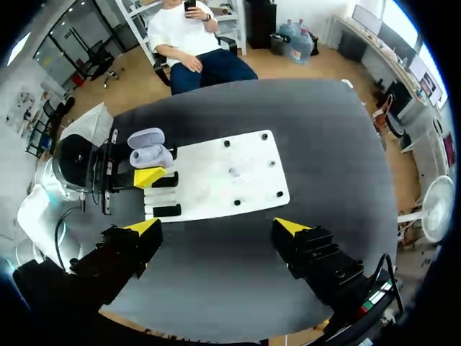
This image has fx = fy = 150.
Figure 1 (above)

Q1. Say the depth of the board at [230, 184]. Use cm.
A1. approximately 28.9 cm

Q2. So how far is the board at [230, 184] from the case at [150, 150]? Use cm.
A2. approximately 17.1 cm

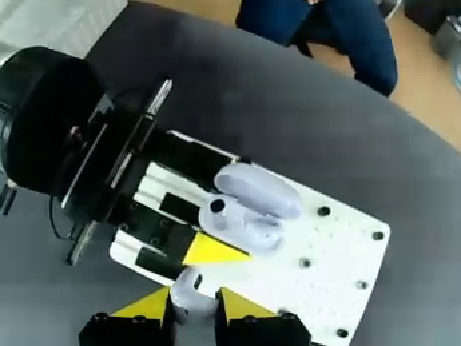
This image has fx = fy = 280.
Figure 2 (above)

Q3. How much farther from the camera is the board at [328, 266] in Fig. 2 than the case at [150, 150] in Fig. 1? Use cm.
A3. 12.7 cm

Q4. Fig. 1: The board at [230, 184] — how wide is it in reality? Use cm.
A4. approximately 21.8 cm

